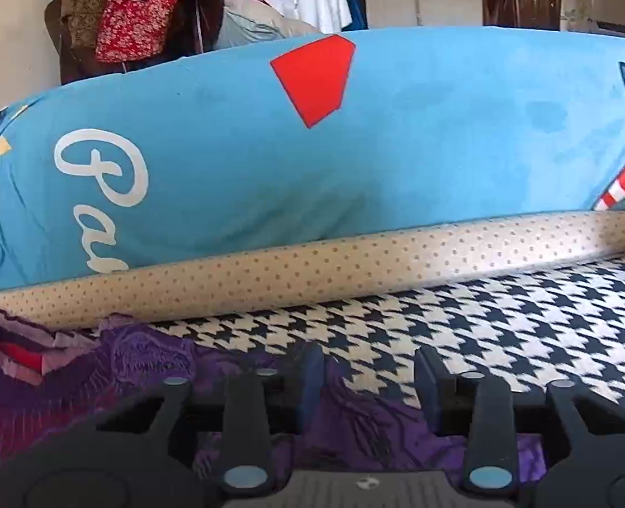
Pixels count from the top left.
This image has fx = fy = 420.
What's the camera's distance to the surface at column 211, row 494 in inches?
2.1
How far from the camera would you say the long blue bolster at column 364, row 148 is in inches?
11.0
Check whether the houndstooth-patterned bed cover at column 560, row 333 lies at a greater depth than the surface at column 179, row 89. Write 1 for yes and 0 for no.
0
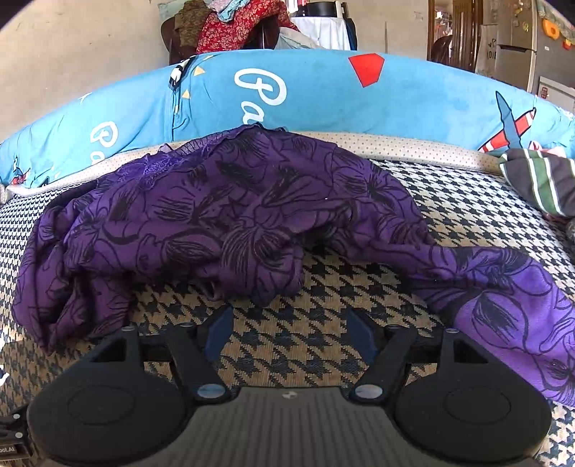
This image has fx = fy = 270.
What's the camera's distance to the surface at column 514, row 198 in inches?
11.8
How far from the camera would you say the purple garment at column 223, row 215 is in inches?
8.2
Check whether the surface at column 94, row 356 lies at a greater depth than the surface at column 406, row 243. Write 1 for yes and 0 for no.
0
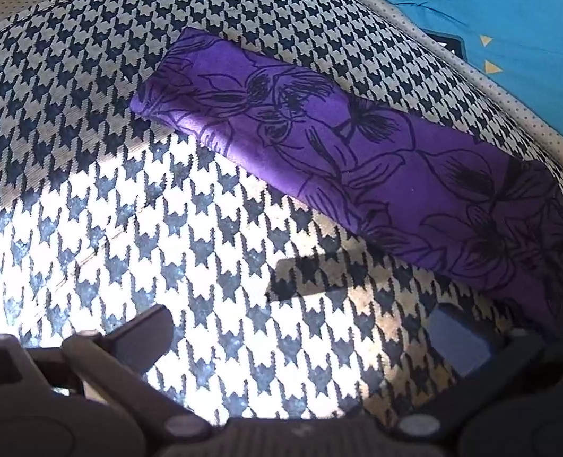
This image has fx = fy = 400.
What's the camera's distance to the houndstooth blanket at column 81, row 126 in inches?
9.2
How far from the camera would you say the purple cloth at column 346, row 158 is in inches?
10.8
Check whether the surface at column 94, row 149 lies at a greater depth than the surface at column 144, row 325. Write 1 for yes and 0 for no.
1
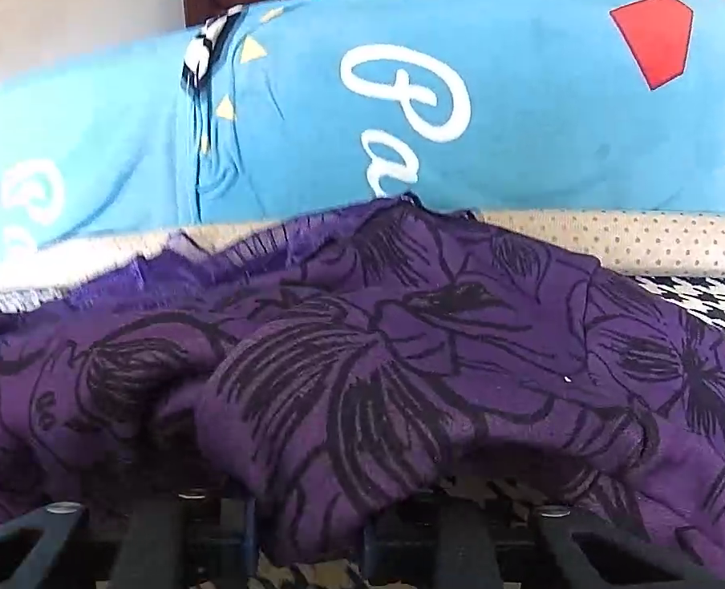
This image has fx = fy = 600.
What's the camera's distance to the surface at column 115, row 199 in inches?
17.3
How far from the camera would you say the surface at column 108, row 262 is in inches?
17.0
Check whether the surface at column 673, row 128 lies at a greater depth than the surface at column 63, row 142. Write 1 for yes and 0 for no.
0
